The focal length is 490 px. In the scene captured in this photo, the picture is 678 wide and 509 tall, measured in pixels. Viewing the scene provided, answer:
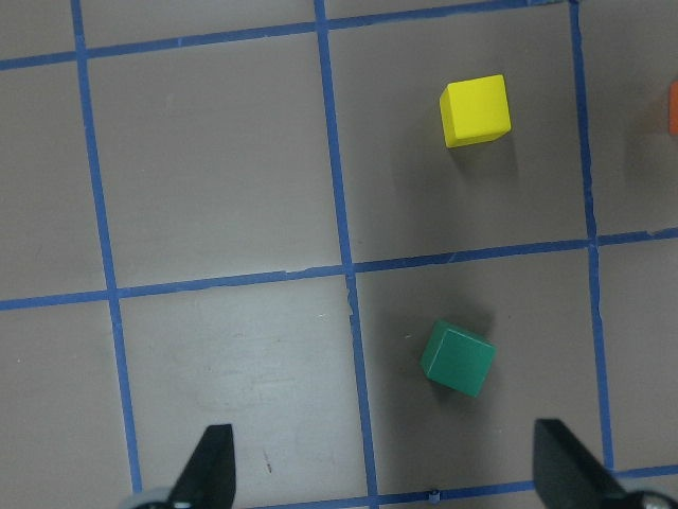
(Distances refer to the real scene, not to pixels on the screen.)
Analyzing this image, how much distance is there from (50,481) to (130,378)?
0.140 metres

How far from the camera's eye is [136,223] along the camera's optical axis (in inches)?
19.28

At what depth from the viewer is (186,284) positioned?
19.37 inches

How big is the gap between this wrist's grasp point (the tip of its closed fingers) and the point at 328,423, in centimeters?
35.6

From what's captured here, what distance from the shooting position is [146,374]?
19.59 inches

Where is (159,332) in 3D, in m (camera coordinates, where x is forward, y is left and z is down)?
(0.495, 0.184, 0.076)

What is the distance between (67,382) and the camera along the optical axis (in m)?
0.499

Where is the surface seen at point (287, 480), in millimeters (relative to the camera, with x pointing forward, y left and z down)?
(501, 55, 229)

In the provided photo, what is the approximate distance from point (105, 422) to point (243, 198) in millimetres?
268

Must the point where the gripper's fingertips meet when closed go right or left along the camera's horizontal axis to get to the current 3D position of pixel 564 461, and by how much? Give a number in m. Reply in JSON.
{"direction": "right", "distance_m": 0.044}

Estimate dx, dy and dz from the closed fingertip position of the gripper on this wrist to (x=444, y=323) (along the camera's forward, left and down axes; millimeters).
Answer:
(311, -86, 7)

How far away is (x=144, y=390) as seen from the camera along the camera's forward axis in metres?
0.498

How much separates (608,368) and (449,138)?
0.279 m

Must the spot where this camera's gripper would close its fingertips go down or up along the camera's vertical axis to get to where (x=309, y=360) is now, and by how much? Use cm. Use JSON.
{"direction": "down", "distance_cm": 4.7}

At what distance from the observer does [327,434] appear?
1.633ft

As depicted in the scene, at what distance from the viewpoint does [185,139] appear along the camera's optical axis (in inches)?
19.08

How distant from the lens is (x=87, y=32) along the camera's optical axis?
0.481 meters

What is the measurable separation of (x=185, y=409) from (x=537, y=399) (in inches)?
13.97

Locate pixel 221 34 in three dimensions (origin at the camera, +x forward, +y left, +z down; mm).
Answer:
(479, 117, -216)

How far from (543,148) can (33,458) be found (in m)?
0.604

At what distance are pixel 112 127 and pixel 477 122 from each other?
0.349 m

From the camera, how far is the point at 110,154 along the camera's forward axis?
0.487 meters
